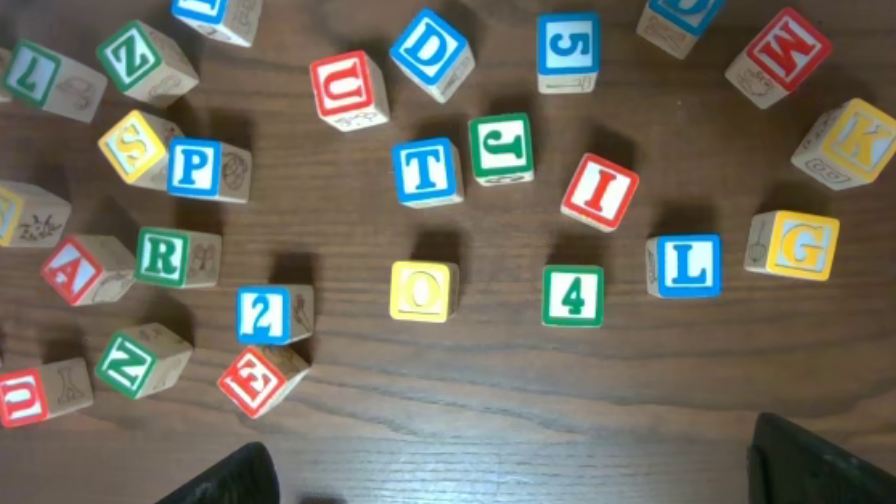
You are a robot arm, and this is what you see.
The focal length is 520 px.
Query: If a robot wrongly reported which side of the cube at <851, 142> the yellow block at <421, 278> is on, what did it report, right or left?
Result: Right
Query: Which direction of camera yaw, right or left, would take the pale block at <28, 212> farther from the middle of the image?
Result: Right
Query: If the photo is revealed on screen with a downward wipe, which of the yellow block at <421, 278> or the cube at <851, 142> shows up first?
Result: The cube
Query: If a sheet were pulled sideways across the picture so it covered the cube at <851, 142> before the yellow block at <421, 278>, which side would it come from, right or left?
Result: Right
